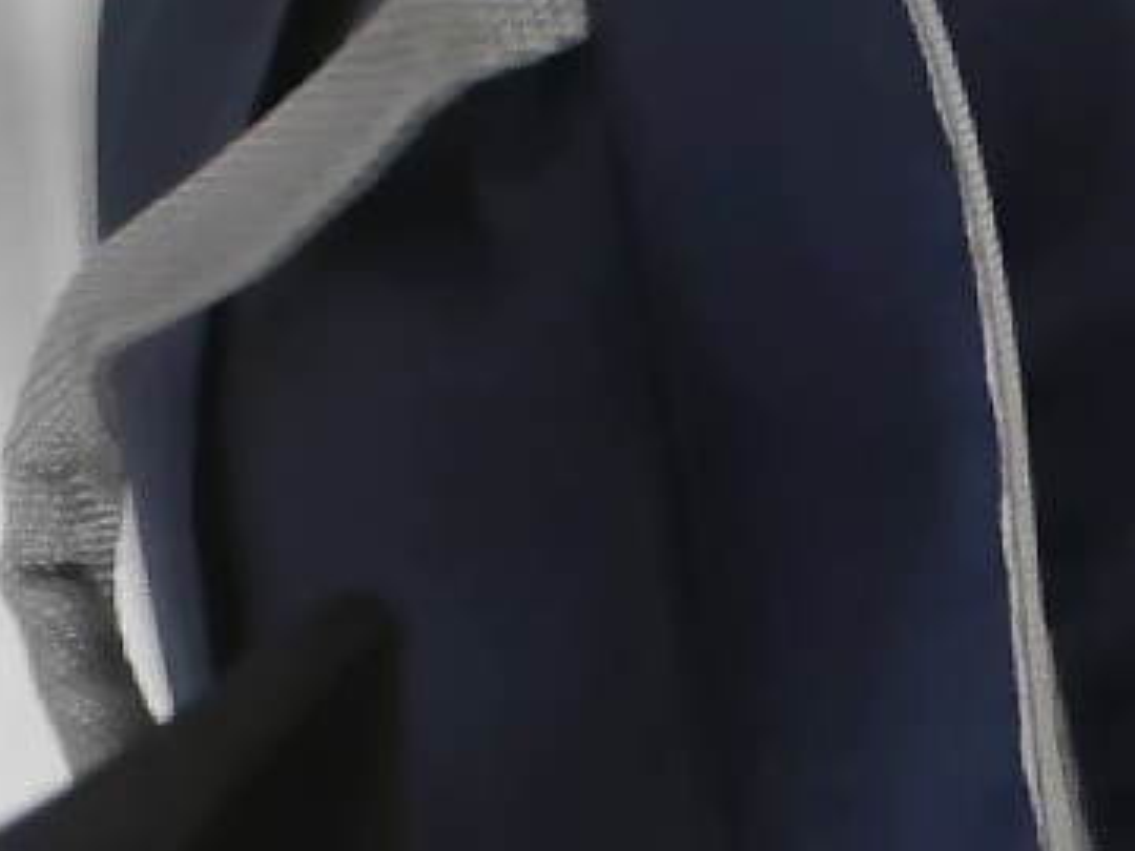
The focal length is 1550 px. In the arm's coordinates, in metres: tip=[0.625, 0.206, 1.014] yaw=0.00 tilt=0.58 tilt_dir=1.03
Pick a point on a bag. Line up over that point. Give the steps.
Bag: at (695, 247)
Going straight down, the gripper lands at: (763, 732)
Gap right in the image ~ -0.008 m
Gap up in the image ~ 0.041 m
Image right, in the arm's axes = (cos(yaw), sin(yaw)) = (cos(0.00), sin(0.00)) = (1.000, 0.000)
Image up, in the arm's axes = (-sin(yaw), cos(yaw)) = (0.000, 1.000)
Move = gap right * image right + gap up * image up = -0.008 * (1.000, 0.000) + 0.041 * (0.000, 1.000) = (-0.008, 0.041) m
New position = tip + move = (0.625, 0.206) + (-0.008, 0.041) = (0.617, 0.247) m
Distance to move = sqrt((-0.008)**2 + 0.041**2) = 0.042 m
Lined up already (within 0.02 m)? 0.042 >= 0.02, so no
